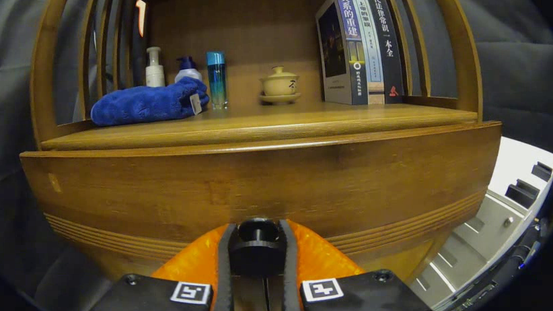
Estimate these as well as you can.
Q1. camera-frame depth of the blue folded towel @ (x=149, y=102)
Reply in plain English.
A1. Close to 28.9 cm.

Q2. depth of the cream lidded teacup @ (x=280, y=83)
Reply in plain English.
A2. Close to 47.1 cm.

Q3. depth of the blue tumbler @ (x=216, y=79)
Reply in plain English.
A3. Close to 50.2 cm.

